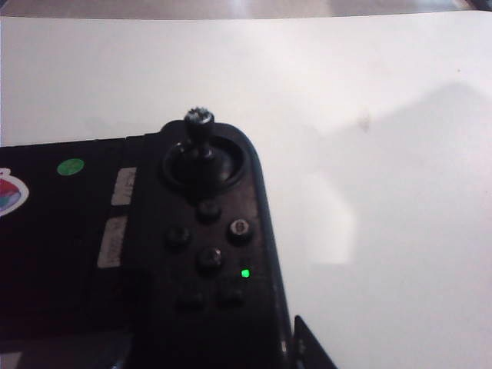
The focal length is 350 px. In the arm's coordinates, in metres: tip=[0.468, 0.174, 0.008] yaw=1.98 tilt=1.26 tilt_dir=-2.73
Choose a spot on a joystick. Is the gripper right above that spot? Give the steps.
Joystick: pixel (199, 126)
Where the gripper would land: (217, 319)
Offset right in the picture ≈ -0.007 m
Offset up in the picture ≈ 0.048 m
Picture right, in the arm's axes = (cos(yaw), sin(yaw)) = (cos(1.98), sin(1.98)) = (-0.398, 0.917)
Picture up, in the arm's axes = (-sin(yaw), cos(yaw)) = (-0.917, -0.398)
Move = offset right × picture right + offset up × picture up = -0.007 × (-0.398, 0.917) + 0.048 × (-0.917, -0.398) = (-0.041, -0.026) m
Goal = tip + move = (0.468, 0.174) + (-0.041, -0.026) = (0.427, 0.148) m
Distance to move = √((-0.041)² + (-0.026)²) = 0.049 m
Lined up (within 0.02 m)? 0.049 ≥ 0.02, so no
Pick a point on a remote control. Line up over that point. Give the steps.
Remote control: pixel (154, 254)
Where the gripper would land: (217, 319)
Offset right in the picture ≈ -0.017 m
Offset up in the picture ≈ 0.013 m
Picture right, in the arm's axes = (cos(yaw), sin(yaw)) = (cos(1.98), sin(1.98)) = (-0.398, 0.917)
Picture up, in the arm's axes = (-sin(yaw), cos(yaw)) = (-0.917, -0.398)
Move = offset right × picture right + offset up × picture up = -0.017 × (-0.398, 0.917) + 0.013 × (-0.917, -0.398) = (-0.005, -0.021) m
Goal = tip + move = (0.468, 0.174) + (-0.005, -0.021) = (0.463, 0.153) m
Distance to move = √((-0.005)² + (-0.021)²) = 0.022 m
Lined up already (within 0.02 m)? 0.022 ≥ 0.02, so no
